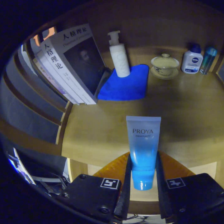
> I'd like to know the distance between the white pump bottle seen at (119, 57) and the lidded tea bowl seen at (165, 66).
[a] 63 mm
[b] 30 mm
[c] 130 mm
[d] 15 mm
c
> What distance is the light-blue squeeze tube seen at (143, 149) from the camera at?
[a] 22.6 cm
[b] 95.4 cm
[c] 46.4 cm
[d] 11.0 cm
d
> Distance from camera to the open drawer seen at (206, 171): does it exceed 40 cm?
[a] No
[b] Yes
a
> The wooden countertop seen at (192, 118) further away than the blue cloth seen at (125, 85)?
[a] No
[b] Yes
a
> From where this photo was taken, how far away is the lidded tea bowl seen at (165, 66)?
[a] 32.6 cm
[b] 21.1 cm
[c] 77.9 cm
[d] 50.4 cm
b
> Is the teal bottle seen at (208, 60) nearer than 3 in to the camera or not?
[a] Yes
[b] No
b
